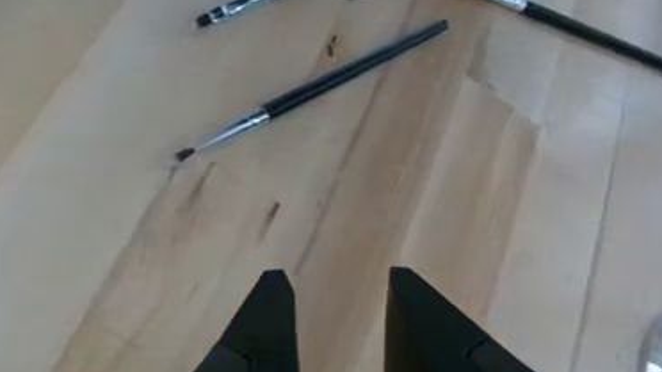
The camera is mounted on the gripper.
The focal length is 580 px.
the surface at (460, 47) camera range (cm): 26.3
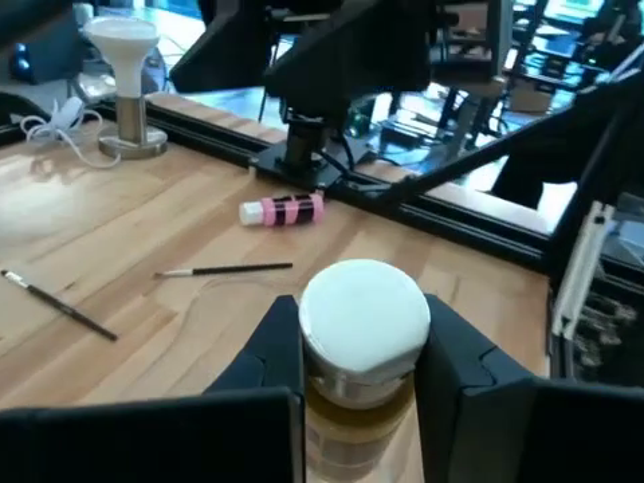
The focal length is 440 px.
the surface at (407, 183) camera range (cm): 56.3
